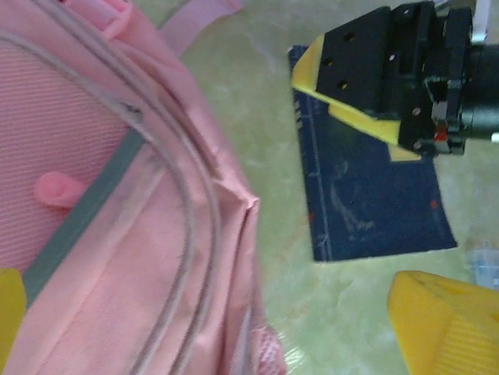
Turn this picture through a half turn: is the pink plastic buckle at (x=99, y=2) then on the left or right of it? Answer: right
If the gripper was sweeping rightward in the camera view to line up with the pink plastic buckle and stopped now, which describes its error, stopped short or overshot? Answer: overshot
